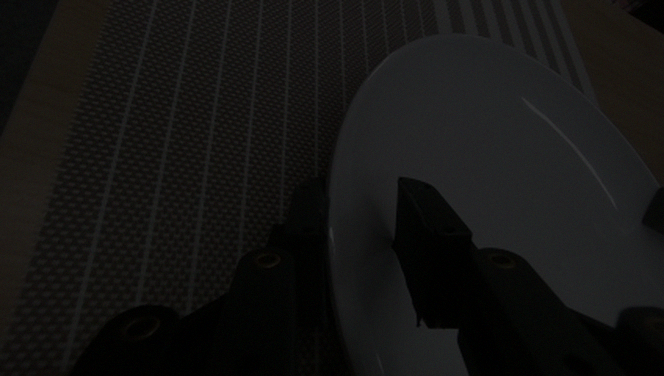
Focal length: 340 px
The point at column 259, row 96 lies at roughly 12.7 cm from the camera.
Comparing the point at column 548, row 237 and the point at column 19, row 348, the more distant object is the point at column 548, row 237.
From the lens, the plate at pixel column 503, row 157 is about 16.7 cm away.
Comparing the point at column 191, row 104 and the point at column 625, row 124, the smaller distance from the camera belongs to the point at column 191, row 104.
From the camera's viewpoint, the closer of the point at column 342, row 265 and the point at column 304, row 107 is the point at column 342, row 265.
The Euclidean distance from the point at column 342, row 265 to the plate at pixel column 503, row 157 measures 12.3 cm.
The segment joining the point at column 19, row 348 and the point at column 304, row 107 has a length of 10.8 cm.
